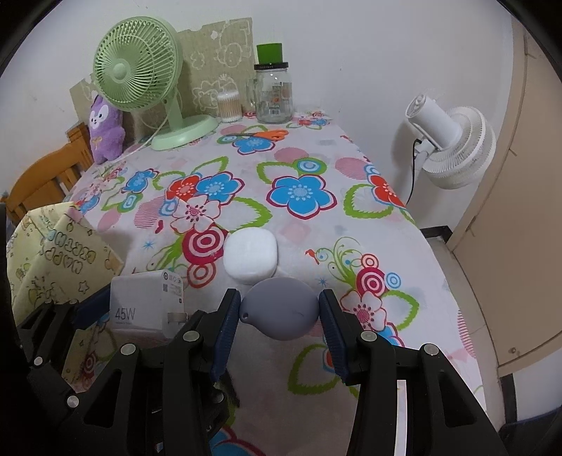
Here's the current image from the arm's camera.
Q: How far is it from the grey rounded case at x=281, y=309 over to the spot at pixel x=345, y=172?
A: 23.0 centimeters
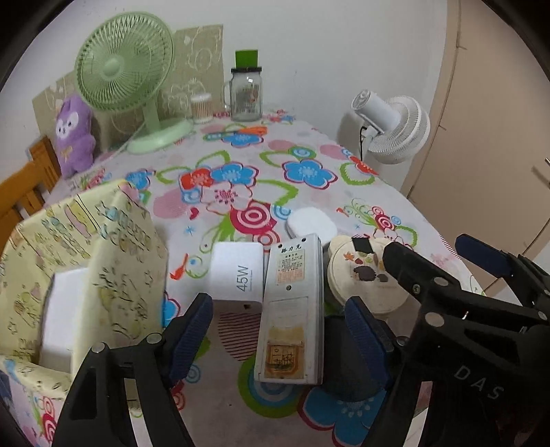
Q: How far is it from the long grey remote at x=292, y=309 over to the round cream case at x=364, y=279?
A: 6.1 centimeters
